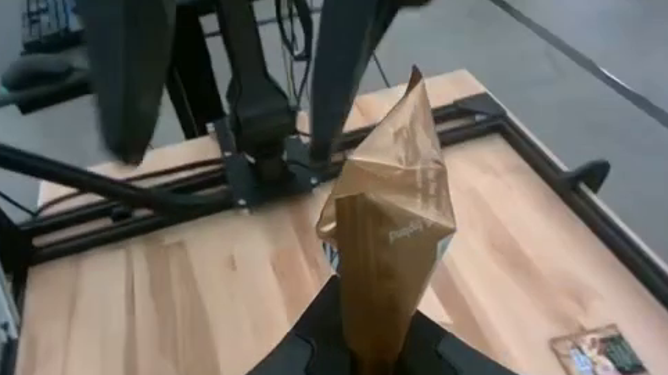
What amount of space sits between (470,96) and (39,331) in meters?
0.713

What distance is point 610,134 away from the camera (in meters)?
1.948

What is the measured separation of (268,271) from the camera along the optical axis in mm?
565

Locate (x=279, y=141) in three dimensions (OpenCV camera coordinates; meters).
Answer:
(-0.075, -0.061, 0.612)

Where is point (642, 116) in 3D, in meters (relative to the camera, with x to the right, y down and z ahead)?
(1.324, -0.301, 2.012)

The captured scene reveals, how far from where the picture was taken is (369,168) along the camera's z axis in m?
0.082

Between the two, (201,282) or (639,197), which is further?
(639,197)

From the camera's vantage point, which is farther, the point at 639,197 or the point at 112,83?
the point at 639,197

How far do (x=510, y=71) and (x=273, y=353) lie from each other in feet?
8.142

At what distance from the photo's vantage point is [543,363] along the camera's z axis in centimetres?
47.0

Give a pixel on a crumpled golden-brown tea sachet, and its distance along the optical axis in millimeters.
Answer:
[391,217], 73 millimeters

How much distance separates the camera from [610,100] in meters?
2.107

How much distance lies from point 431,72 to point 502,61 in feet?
1.226

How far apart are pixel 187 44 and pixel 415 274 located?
0.922m

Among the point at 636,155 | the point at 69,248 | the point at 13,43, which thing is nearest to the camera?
the point at 69,248

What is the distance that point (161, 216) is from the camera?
2.031 ft

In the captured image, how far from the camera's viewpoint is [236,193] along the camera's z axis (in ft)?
2.072

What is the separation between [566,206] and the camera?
612mm
